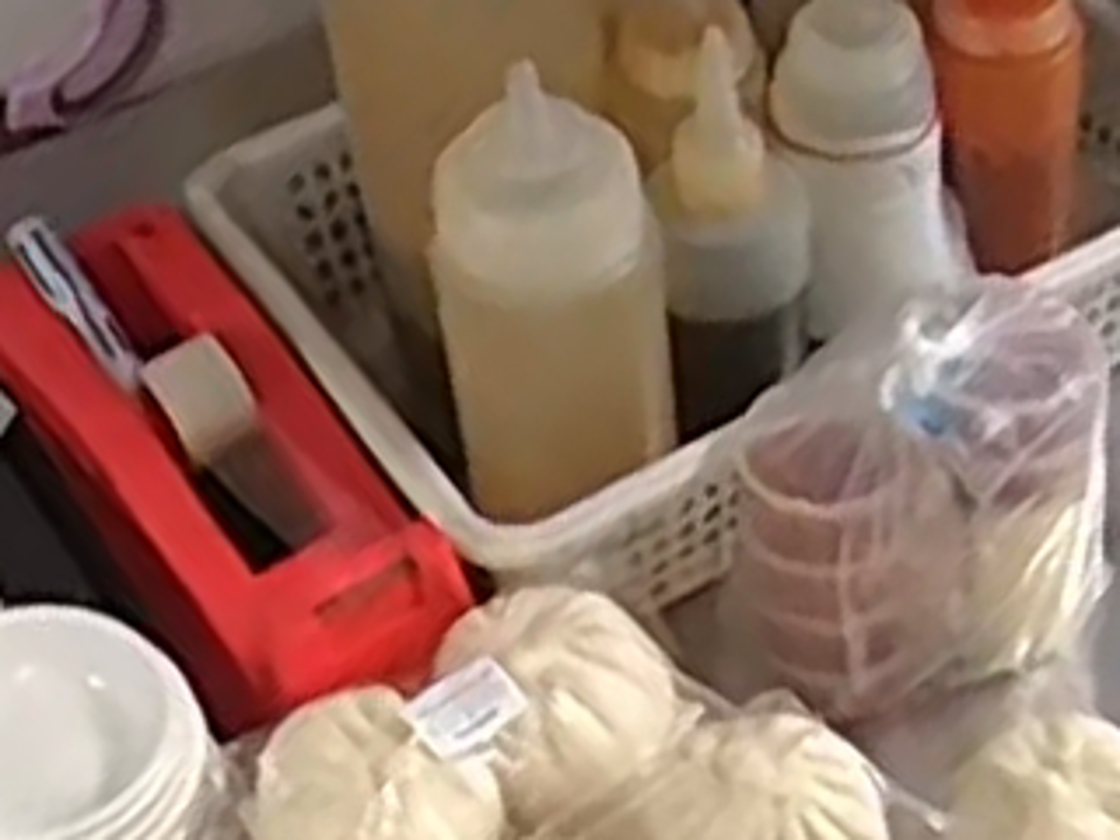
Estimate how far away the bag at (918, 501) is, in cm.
62.4
